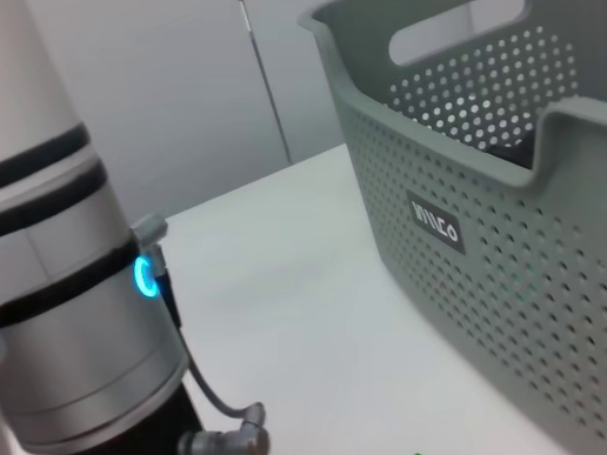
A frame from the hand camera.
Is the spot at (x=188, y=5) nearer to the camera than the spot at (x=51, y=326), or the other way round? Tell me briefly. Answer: The spot at (x=51, y=326) is closer to the camera.
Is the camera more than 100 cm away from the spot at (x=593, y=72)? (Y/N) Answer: N
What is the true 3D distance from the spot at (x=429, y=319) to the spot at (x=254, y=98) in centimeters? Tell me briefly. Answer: Around 43.9 cm.
